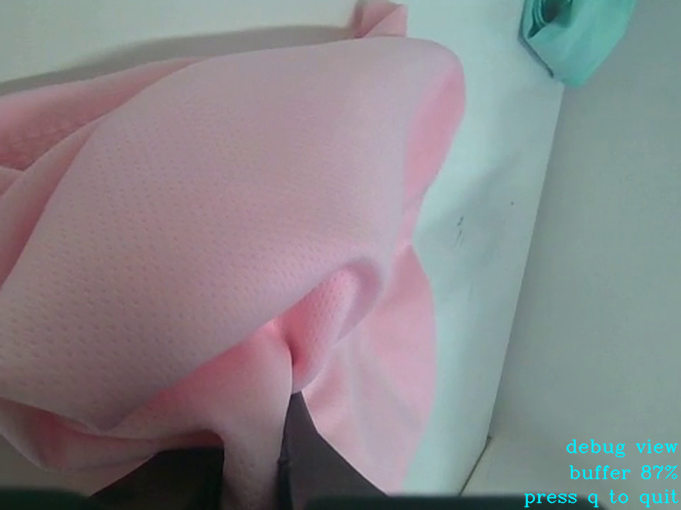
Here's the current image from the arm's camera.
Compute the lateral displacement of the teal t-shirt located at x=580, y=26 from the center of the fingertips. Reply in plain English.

Roughly 22cm right.

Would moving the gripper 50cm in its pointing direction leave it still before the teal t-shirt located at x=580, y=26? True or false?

false

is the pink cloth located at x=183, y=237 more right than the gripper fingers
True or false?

false

